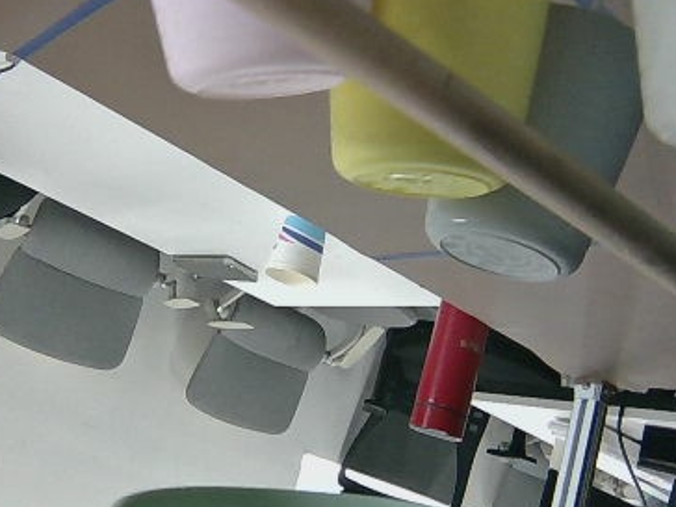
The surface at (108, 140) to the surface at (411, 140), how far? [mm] The distance is about 856 millimeters.
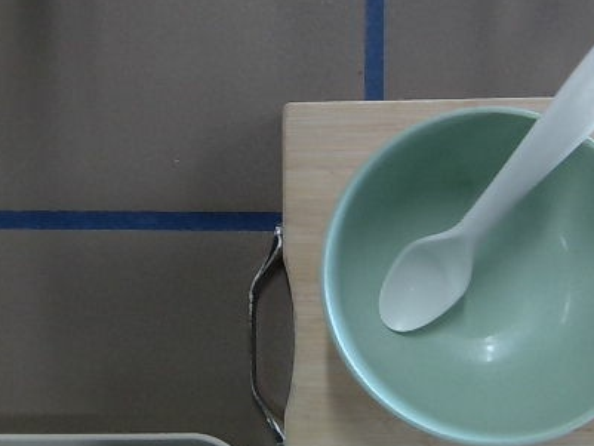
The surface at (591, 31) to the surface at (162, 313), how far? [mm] The distance is about 272 millimeters.
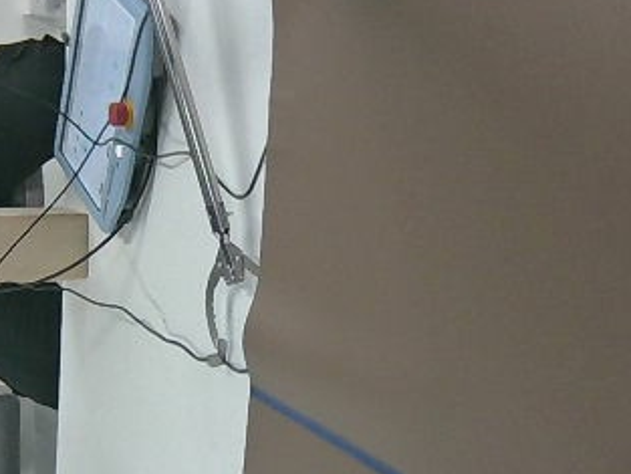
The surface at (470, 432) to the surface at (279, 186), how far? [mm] The distance is about 294 millimeters.
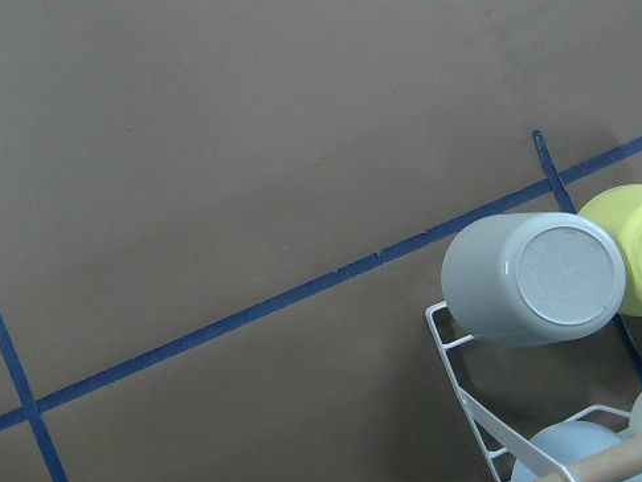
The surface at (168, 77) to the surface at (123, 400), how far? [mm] The distance is about 232 millimeters.
